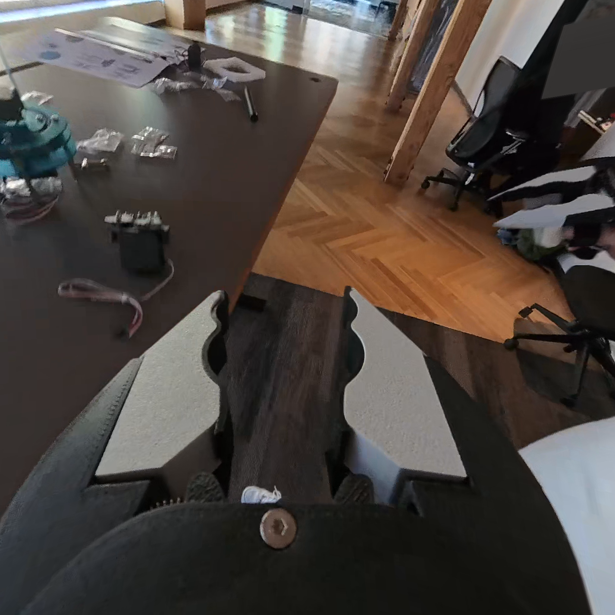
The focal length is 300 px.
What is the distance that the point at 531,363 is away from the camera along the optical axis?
73.54 inches

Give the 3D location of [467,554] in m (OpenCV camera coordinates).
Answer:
(0.025, 0.039, 0.048)

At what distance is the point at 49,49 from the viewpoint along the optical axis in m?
0.652

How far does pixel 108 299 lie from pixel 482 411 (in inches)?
12.41

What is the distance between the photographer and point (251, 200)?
0.449m

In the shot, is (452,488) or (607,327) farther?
(607,327)

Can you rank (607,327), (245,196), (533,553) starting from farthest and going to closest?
1. (607,327)
2. (245,196)
3. (533,553)

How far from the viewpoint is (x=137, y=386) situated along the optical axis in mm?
79

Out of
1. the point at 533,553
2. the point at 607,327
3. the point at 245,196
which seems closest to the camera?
the point at 533,553

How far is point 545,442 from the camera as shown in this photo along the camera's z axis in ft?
0.780

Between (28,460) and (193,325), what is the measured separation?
0.198 m

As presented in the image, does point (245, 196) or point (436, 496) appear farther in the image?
point (245, 196)

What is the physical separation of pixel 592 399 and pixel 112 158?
2.438 m

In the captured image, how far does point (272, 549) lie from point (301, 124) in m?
0.770

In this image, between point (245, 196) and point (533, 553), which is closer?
point (533, 553)

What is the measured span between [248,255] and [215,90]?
1.864 ft

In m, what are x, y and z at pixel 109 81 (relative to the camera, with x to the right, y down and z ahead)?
(-0.420, -0.474, 0.621)

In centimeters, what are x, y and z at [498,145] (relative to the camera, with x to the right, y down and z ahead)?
(153.6, -131.7, 263.1)

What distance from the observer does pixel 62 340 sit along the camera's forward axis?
0.246m

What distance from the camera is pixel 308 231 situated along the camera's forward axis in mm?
2234

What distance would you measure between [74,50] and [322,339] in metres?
1.366

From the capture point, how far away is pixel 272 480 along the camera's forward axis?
1136 mm

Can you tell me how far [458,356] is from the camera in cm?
177.4
